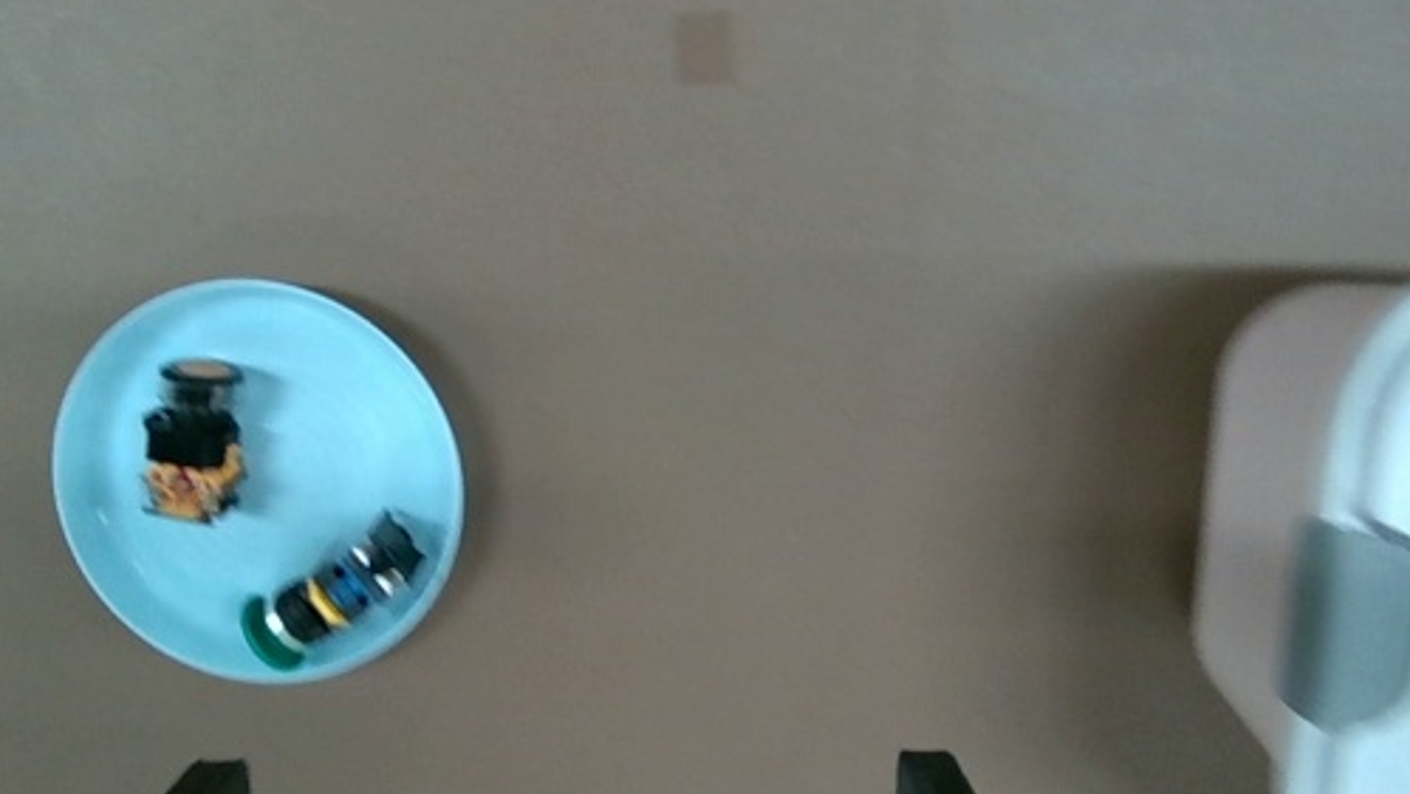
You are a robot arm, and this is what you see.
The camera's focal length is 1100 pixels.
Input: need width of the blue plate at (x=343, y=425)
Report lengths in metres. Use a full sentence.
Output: Measured across, the blue plate at (x=343, y=425) comes to 0.19 m.
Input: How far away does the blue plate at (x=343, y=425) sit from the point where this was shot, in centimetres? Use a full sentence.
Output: Looking through the camera, the blue plate at (x=343, y=425) is about 50 cm away.
